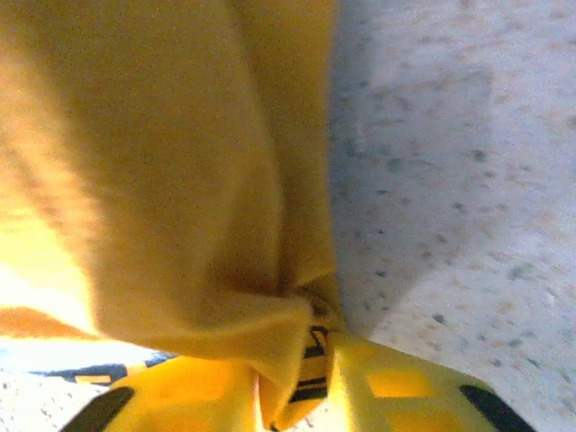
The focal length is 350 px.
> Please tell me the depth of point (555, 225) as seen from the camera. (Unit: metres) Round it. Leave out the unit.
0.07
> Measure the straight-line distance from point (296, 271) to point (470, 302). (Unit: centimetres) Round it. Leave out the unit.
4
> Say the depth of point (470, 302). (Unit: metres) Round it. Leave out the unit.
0.08
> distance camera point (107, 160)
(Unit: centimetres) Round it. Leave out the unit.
6
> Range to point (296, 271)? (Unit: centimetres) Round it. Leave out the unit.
9
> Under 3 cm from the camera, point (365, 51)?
No
